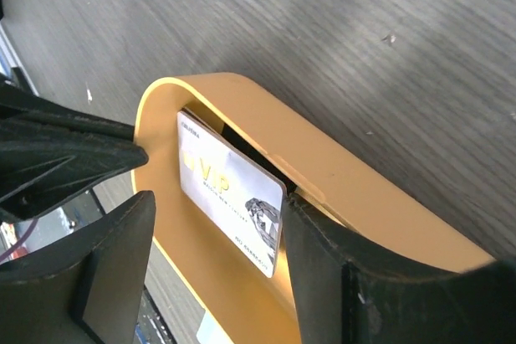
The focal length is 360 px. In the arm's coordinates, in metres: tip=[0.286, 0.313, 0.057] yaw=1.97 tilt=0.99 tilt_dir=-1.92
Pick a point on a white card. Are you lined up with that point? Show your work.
White card: pixel (231, 187)
Where the gripper would land if it went straight down: (251, 186)
Error right in the image ≈ -0.014 m
Error up in the image ≈ -0.005 m
Image right, in the arm's axes = (cos(yaw), sin(yaw)) = (cos(1.97), sin(1.97)) = (-0.389, 0.921)
Image up, in the arm's axes = (-sin(yaw), cos(yaw)) = (-0.921, -0.389)
Move = error right × image right + error up × image up = -0.014 × (-0.389, 0.921) + (-0.005) × (-0.921, -0.389) = (0.010, -0.011) m
Target = tip + move = (0.286, 0.313) + (0.010, -0.011) = (0.296, 0.302) m
Distance to move = √(0.010² + (-0.011)²) = 0.015 m
Lined up (within 0.02 m)? 0.015 < 0.02, so yes
